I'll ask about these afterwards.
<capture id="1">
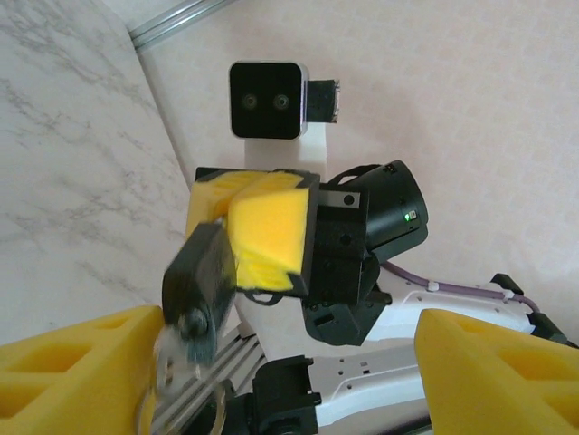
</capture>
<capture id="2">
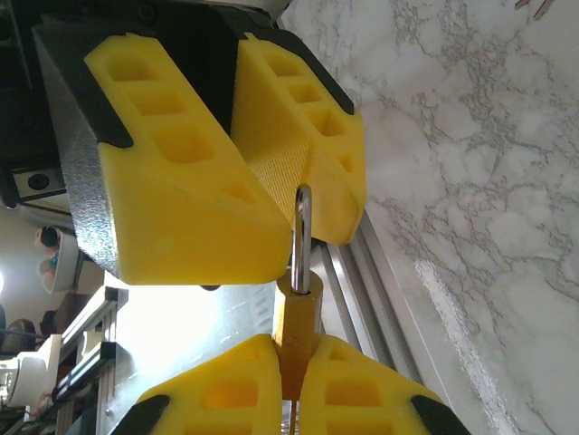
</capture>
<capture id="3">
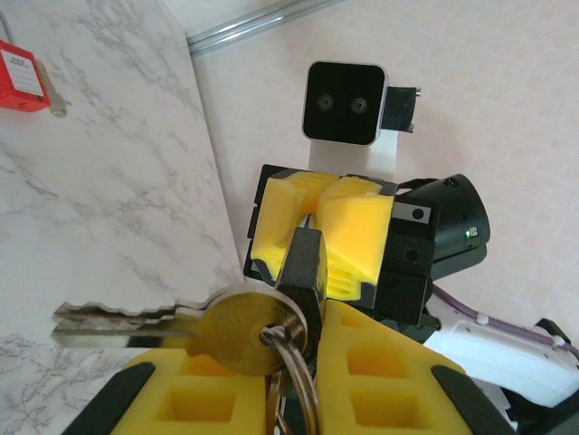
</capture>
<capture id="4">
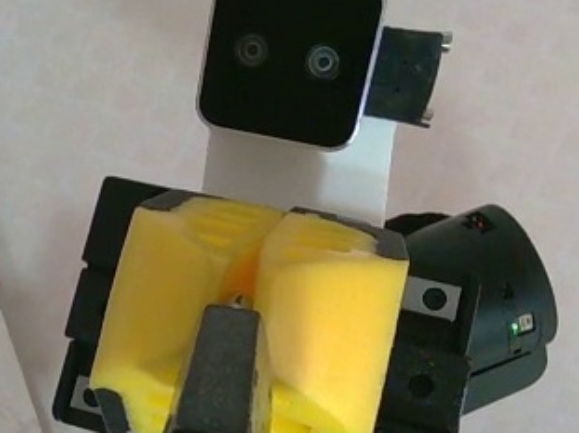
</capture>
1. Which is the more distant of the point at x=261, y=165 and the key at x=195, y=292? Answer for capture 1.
point at x=261, y=165
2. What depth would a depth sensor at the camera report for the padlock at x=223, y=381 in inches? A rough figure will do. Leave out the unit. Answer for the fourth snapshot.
3
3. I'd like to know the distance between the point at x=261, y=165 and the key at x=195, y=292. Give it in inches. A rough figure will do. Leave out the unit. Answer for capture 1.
5
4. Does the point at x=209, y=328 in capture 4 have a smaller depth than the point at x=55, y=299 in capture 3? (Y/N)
Y.
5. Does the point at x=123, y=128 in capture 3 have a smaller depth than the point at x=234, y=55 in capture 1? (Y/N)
Y.
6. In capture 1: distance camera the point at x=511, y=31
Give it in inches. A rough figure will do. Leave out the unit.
28
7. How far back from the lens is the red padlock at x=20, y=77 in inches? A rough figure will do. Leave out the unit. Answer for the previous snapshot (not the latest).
11
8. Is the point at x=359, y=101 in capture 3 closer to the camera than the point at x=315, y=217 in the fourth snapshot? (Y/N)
N.
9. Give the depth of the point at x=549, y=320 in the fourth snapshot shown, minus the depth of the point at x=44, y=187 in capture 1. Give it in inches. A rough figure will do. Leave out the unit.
-4
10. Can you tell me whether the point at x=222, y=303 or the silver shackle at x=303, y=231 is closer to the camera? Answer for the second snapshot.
silver shackle at x=303, y=231
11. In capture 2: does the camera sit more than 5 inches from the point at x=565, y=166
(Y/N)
Y.
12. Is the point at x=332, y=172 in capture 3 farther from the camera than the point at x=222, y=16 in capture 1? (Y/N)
N.
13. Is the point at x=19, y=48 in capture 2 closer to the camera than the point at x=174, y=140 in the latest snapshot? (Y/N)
Y.
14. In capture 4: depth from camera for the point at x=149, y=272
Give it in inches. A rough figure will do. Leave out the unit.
5
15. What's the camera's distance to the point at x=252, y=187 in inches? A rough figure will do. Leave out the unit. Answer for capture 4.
8
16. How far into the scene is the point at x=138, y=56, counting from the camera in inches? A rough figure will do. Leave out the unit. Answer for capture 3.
21
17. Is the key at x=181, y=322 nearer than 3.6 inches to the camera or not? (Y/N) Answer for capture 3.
Y.
